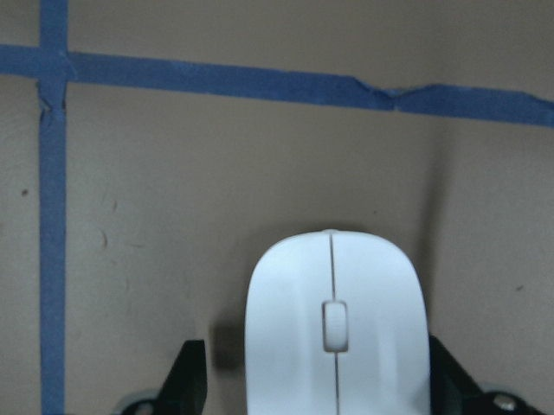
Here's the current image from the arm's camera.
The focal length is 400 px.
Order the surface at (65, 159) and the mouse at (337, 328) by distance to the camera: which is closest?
mouse at (337, 328)
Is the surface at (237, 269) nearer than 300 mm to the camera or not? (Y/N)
Y
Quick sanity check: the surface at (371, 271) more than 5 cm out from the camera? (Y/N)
Y
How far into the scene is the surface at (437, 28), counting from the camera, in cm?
12.7
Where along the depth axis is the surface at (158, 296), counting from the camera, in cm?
15.0
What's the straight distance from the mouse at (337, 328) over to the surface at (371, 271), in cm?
2.1
